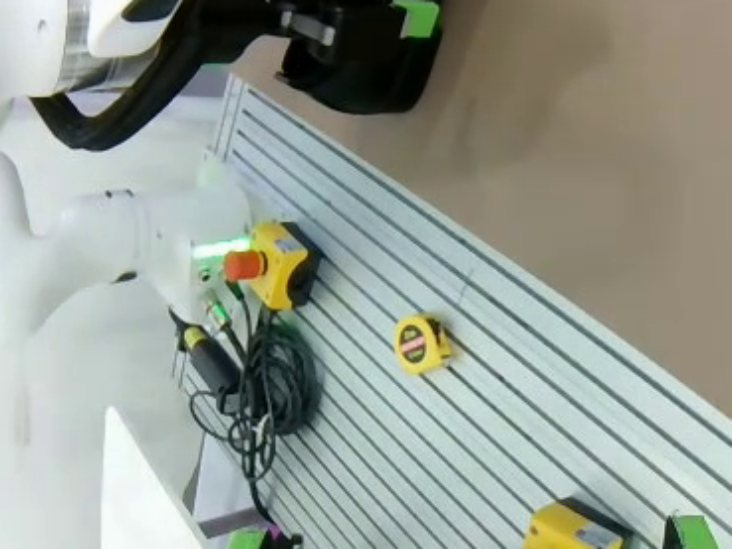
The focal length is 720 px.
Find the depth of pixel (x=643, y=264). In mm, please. about 389mm
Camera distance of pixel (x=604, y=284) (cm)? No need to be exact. about 41cm
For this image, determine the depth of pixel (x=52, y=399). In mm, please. about 2154mm
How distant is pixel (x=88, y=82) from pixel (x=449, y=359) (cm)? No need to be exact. about 46cm
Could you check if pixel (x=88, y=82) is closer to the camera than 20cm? no
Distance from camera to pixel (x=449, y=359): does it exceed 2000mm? no
